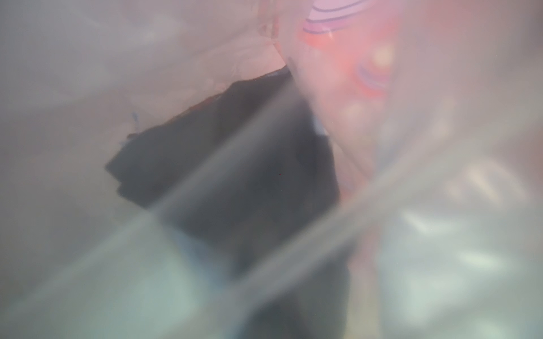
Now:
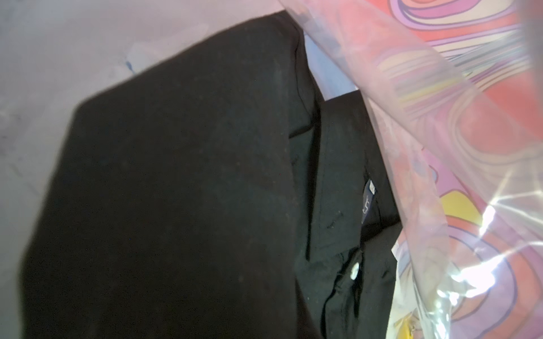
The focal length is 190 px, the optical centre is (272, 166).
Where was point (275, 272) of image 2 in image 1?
moved
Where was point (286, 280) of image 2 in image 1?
moved
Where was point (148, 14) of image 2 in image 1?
[149, 47]
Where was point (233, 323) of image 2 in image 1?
moved
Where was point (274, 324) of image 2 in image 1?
moved
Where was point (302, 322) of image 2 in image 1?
moved
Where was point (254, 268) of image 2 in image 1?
moved
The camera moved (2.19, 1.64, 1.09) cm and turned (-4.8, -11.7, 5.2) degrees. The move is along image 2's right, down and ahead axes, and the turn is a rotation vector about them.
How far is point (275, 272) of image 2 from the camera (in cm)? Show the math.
Same point in image 1: it moved, so can't triangulate
Depth ≈ 6.8 cm
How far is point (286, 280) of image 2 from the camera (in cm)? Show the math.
Same point in image 1: it moved, so can't triangulate
Depth ≈ 7.0 cm
